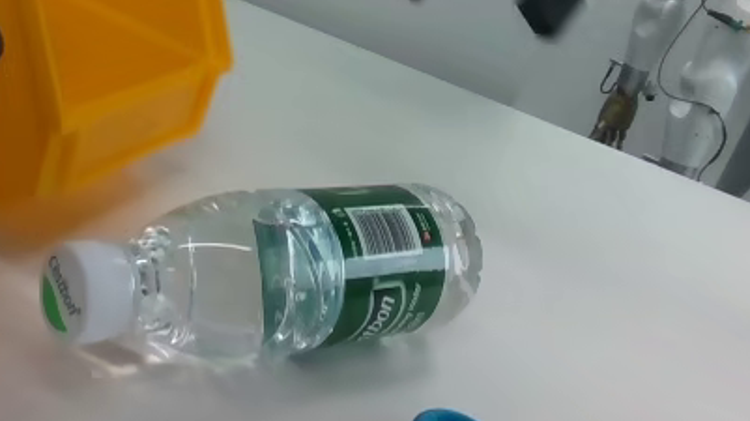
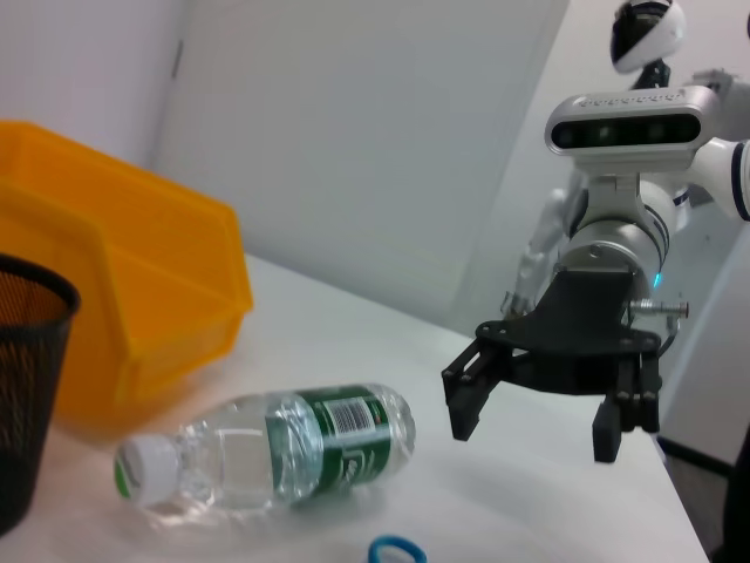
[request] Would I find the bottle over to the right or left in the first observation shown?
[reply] left
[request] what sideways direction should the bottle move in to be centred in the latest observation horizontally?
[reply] right
